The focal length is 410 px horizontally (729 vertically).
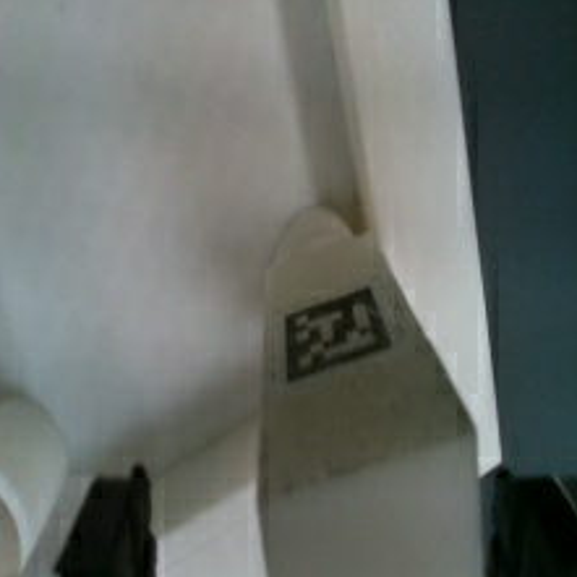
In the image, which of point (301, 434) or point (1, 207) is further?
point (1, 207)

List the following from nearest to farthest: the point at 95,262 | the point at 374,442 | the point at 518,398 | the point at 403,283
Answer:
1. the point at 374,442
2. the point at 403,283
3. the point at 95,262
4. the point at 518,398

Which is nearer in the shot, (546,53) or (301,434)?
(301,434)

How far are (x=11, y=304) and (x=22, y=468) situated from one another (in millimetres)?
32

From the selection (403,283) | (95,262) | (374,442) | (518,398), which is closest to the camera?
(374,442)

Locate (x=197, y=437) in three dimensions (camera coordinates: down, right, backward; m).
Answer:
(0.031, -0.033, -0.152)

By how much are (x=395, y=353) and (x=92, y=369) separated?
0.11 m

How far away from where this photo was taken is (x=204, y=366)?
0.15 m

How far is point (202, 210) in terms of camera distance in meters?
0.14

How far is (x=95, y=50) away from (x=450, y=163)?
0.11 meters

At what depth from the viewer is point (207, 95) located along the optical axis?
13.2 cm

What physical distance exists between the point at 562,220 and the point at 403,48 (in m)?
0.08

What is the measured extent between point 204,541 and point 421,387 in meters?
0.09

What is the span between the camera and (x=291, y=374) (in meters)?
0.08

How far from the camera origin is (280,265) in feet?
0.40

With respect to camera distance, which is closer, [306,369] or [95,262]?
[306,369]

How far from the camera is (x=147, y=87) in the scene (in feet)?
0.43

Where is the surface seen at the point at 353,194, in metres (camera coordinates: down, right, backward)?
(-0.018, 0.022, -0.139)

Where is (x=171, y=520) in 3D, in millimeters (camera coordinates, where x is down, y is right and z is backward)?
(42, -38, -134)

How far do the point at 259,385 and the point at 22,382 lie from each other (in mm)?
83

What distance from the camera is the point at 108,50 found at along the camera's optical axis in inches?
5.05

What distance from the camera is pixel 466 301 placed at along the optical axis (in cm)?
12.1

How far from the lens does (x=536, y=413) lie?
0.16m
